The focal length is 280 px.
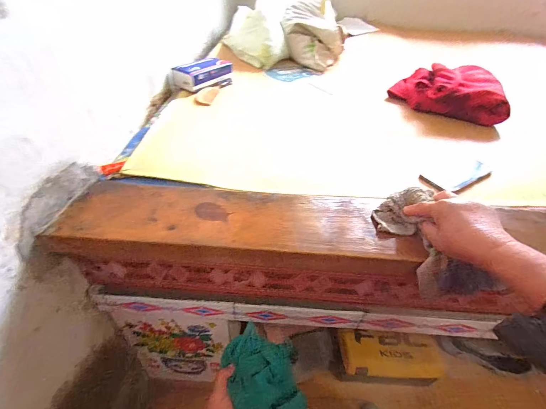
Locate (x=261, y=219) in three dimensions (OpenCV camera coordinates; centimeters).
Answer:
(-1.9, 2.4, 44.2)

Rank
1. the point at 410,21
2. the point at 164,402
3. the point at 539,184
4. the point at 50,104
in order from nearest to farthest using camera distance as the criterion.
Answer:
the point at 50,104, the point at 539,184, the point at 164,402, the point at 410,21

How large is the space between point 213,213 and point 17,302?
283 millimetres

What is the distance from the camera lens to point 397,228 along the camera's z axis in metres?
0.428

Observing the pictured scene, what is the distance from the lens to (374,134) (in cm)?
85.4

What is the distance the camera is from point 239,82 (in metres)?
0.958

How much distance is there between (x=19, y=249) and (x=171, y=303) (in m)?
0.248

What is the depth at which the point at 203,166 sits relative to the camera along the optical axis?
0.681 m

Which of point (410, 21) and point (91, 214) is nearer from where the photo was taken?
point (91, 214)

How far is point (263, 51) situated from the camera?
1.077 m

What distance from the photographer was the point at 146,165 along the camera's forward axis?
0.574 m

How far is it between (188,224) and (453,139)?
0.752 meters

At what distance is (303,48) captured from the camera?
1117 mm

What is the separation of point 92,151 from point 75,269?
0.695 feet

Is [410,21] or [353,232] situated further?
[410,21]

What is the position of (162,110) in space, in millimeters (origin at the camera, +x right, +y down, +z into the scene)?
(-286, -242, 724)

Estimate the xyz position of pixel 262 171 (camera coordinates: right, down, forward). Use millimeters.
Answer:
(-28, -89, 760)

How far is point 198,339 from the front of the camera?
64.4cm

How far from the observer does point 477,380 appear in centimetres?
83.3

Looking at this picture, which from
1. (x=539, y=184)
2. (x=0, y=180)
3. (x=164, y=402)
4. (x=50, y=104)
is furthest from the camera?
(x=164, y=402)

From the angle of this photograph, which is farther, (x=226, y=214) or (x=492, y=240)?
(x=226, y=214)

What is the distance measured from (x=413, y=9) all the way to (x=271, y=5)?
1.354 metres

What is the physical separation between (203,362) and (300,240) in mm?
536
